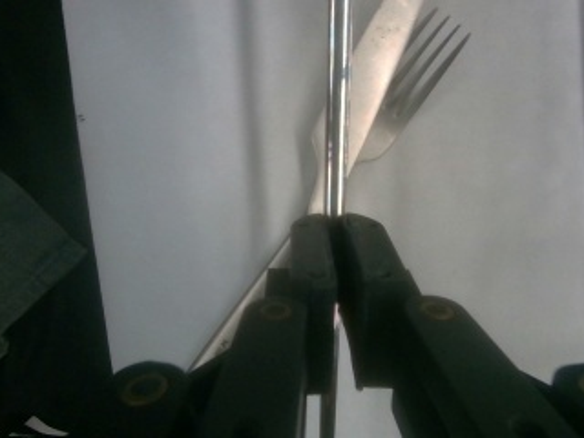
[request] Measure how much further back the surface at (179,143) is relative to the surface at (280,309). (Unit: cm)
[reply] 9.9 centimetres.
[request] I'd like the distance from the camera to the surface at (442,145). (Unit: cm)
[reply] 17.4 centimetres.
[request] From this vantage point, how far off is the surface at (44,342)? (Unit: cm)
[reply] 21.2 centimetres.
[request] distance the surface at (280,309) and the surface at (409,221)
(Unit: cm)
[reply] 12.2 centimetres.
